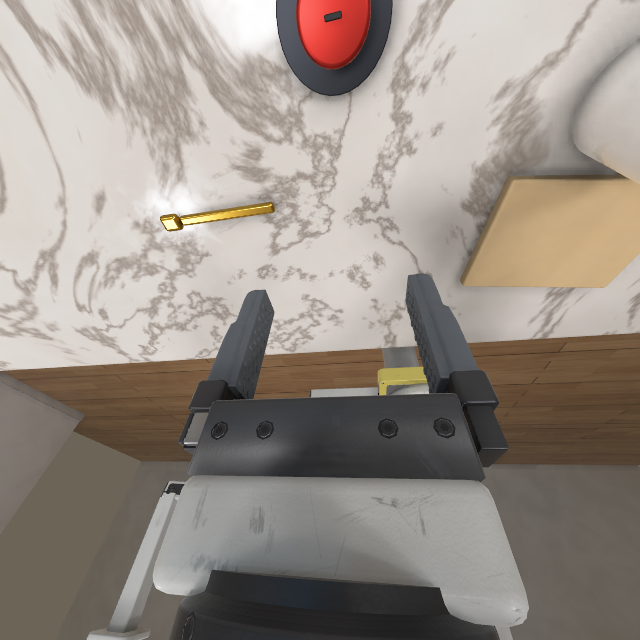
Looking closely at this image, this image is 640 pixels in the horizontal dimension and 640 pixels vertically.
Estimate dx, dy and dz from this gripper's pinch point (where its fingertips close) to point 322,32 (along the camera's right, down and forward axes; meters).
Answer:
(-0.006, -0.222, 0.079)

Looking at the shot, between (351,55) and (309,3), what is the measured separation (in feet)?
0.147

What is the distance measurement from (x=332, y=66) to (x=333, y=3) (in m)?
0.035

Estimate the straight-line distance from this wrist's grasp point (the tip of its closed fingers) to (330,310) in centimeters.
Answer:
36.1

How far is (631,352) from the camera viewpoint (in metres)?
1.936

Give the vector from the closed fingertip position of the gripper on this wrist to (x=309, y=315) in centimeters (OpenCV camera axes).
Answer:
(-2.9, 0.4, 37.3)

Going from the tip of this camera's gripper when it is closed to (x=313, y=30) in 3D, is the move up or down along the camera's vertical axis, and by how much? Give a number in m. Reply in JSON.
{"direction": "up", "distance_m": 0.223}

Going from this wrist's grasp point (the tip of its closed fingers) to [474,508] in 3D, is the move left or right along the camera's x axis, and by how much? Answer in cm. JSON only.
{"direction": "right", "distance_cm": 2.2}

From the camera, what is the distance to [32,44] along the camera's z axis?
0.814 ft

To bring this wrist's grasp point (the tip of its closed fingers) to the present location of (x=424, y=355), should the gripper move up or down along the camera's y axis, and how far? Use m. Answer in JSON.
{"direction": "down", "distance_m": 0.026}

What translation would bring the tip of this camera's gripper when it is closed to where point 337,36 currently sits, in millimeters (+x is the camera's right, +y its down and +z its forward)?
(6, -220, 80)

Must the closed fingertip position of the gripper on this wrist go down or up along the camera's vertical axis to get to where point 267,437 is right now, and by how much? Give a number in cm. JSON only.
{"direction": "down", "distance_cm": 4.3}

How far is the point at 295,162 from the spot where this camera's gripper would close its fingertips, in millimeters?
258

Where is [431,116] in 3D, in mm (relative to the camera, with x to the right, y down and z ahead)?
(120, -218, 273)

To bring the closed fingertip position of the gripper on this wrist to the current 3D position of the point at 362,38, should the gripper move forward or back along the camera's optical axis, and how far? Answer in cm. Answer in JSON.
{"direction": "forward", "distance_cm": 8.0}

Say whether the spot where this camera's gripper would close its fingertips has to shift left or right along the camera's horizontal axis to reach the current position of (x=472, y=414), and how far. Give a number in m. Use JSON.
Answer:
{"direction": "right", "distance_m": 0.035}

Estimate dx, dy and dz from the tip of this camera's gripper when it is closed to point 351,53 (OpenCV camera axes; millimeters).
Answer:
(19, -213, 86)

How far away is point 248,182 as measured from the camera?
12.99 inches

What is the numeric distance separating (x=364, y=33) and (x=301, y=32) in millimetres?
52

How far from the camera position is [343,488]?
0.055 meters
